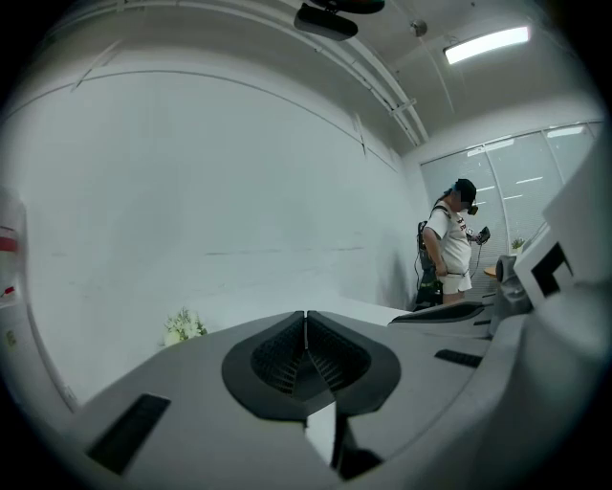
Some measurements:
Question: what's the real distance the spot at (330, 177) to the spot at (274, 134)
[a] 45.0 cm
[b] 84.1 cm
Answer: a

Question: Camera-to-spot at (365, 233) range?
[a] 217.1 cm
[b] 58.1 cm
[c] 112.4 cm
[d] 419.6 cm
Answer: c

Question: Depth reading at the spot at (330, 320)?
[a] 16.3 cm
[b] 9.1 cm
Answer: b

Question: Depth to the spot at (416, 188), please.
[a] 127.9 cm
[b] 78.5 cm
[c] 208.3 cm
[d] 339.3 cm
Answer: c

Question: Checking: how far is the spot at (187, 293) from my camera right now?
[a] 96.0 cm
[b] 44.2 cm
Answer: b

